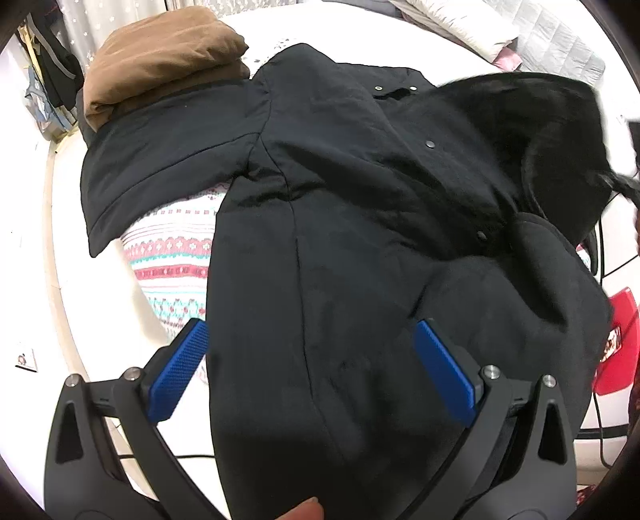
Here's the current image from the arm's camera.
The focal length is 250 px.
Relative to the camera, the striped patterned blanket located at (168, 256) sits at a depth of 196 millimetres.
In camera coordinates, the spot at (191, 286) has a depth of 188 millimetres.
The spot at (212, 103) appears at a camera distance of 249 millimetres.
